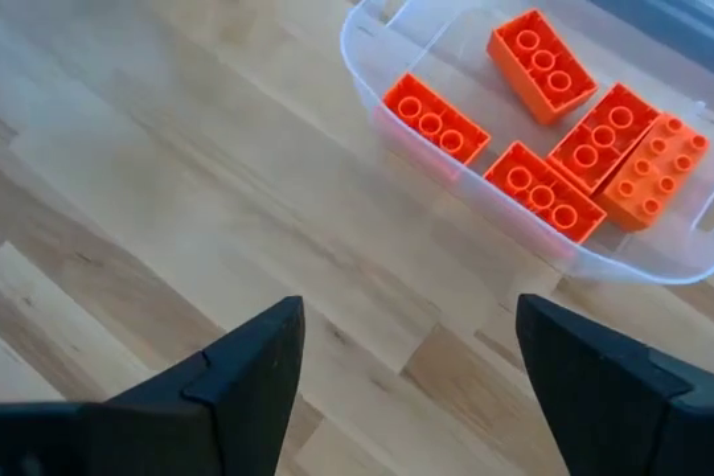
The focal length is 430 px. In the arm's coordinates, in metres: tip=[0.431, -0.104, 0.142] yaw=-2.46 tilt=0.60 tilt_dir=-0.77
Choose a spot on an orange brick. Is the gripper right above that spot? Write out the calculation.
Orange brick: at (659, 167)
Spot straight below the gripper: (412, 328)
Offset right in the image ≈ 0.146 m
Offset up in the image ≈ 0.091 m
Image right, in the arm's axes = (cos(yaw), sin(yaw)) = (cos(-2.46), sin(-2.46)) = (-0.777, -0.630)
Image up, in the arm's axes = (-sin(yaw), cos(yaw)) = (0.630, -0.777)
Move = offset right × image right + offset up × image up = 0.146 × (-0.777, -0.630) + 0.091 × (0.630, -0.777) = (-0.056, -0.163) m
Goal = tip + move = (0.431, -0.104) + (-0.056, -0.163) = (0.375, -0.267) m
Distance to move = √((-0.056)² + (-0.163)²) = 0.172 m
Lined up (within 0.02 m)? 0.172 ≥ 0.02, so no
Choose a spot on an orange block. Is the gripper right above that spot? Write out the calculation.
Orange block: at (549, 79)
Spot straight below the gripper: (412, 328)
Offset right in the image ≈ 0.085 m
Offset up in the image ≈ 0.145 m
Image right, in the arm's axes = (cos(yaw), sin(yaw)) = (cos(-2.46), sin(-2.46)) = (-0.777, -0.630)
Image up, in the arm's axes = (-sin(yaw), cos(yaw)) = (0.630, -0.777)
Move = offset right × image right + offset up × image up = 0.085 × (-0.777, -0.630) + 0.145 × (0.630, -0.777) = (0.025, -0.166) m
Goal = tip + move = (0.431, -0.104) + (0.025, -0.166) = (0.456, -0.270) m
Distance to move = √(0.025² + (-0.166)²) = 0.168 m
Lined up (within 0.02 m)? 0.168 ≥ 0.02, so no
